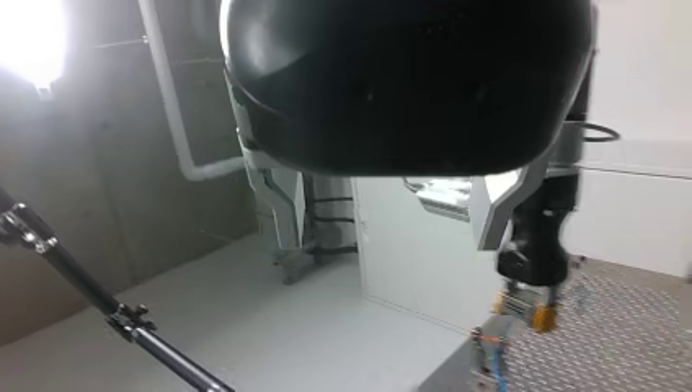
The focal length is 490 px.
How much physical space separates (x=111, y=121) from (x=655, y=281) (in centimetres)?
218.4

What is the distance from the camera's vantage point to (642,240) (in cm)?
101.3

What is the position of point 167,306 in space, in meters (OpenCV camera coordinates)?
(-0.845, 0.435, 2.281)

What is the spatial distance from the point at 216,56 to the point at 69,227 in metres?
1.036

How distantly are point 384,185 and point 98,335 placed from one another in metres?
1.404

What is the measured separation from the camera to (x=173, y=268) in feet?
8.580

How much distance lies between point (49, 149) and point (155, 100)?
1.669 feet

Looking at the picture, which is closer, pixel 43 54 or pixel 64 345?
pixel 43 54

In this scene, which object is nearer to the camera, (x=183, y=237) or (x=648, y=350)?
(x=648, y=350)

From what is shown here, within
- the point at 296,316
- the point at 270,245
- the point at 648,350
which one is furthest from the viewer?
the point at 270,245

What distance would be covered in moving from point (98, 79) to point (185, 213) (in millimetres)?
760

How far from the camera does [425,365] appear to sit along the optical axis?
1.696m

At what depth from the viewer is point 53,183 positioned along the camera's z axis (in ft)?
6.956

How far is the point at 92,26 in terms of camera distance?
2093 millimetres

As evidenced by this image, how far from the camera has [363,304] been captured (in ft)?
6.856

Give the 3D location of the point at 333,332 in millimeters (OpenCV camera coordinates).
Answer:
(-70, 472, 1934)

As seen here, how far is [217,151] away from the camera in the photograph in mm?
2588

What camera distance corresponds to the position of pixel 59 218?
2.168 m

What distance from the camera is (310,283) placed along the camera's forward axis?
2.312 metres

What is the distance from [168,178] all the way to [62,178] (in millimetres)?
476

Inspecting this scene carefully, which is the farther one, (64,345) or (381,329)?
(64,345)

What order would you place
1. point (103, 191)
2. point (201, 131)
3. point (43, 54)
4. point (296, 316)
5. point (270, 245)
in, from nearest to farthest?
point (43, 54) < point (296, 316) < point (103, 191) < point (201, 131) < point (270, 245)

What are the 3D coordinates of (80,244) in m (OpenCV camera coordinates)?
(-1.227, 0.148, 2.256)
